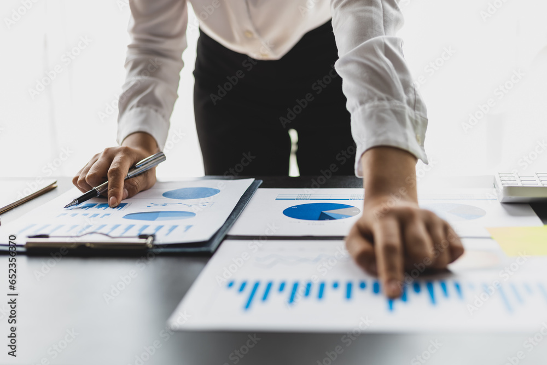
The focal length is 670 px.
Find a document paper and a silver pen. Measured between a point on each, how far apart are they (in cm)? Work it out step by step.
Document paper: pixel (350, 206), depth ≈ 66.7 cm
Silver pen: pixel (130, 174), depth ≈ 73.0 cm
Offset in the image plane ≈ 23.6 cm
Depth offset = 73.0 - 66.7 = 6.3 cm
Straight-line distance = √(offset in the image plane² + depth offset²) = √(23.6² + 6.3²) = 24.4 cm
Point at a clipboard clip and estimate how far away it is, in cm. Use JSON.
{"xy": [90, 242], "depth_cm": 58.2}
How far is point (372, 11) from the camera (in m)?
0.67
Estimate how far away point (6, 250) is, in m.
0.59
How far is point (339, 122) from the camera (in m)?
0.91
